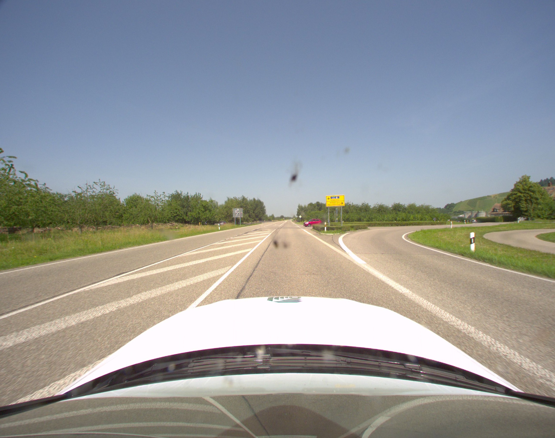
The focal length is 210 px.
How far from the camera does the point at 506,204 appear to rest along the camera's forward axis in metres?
61.7

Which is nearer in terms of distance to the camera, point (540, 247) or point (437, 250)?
point (437, 250)

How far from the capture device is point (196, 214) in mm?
45856

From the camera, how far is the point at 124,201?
44.5 meters

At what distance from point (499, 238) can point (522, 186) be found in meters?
69.4

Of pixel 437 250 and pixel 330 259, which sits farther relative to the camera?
pixel 437 250

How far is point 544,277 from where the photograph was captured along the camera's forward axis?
520cm

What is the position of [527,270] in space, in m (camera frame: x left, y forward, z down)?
(-6.86, 5.78, 1.44)

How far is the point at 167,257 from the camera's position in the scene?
8.80 meters

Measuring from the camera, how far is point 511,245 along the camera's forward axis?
505 inches

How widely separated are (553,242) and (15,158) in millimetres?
38654

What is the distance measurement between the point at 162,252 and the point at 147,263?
2.74m

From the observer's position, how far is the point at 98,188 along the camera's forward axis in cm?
2965

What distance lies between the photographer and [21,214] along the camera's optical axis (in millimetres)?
14089

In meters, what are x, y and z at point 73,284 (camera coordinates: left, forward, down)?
(5.04, 5.03, 1.61)

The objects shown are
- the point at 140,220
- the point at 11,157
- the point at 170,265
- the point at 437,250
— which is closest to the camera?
the point at 170,265

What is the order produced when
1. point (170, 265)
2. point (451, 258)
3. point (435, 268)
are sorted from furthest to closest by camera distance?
point (451, 258)
point (170, 265)
point (435, 268)

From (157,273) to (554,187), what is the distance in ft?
365

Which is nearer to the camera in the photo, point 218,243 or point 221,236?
point 218,243

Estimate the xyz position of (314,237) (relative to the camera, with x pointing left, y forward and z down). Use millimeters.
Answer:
(-2653, 16418, 1579)

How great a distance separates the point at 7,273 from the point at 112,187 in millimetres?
31614

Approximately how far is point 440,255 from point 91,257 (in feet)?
47.9

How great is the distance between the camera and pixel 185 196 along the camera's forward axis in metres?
52.5
